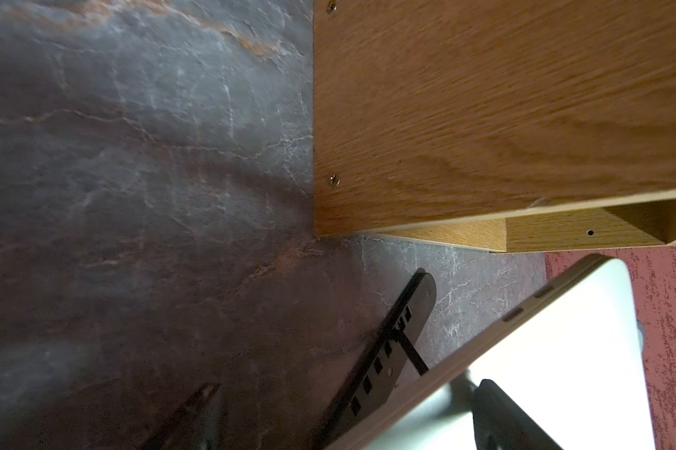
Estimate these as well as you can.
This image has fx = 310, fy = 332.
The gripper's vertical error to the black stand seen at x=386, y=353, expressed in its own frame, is 0.077 m down.
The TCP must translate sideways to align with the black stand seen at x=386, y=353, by 0.026 m to the right.
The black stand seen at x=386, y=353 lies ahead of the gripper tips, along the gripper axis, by 0.083 m.
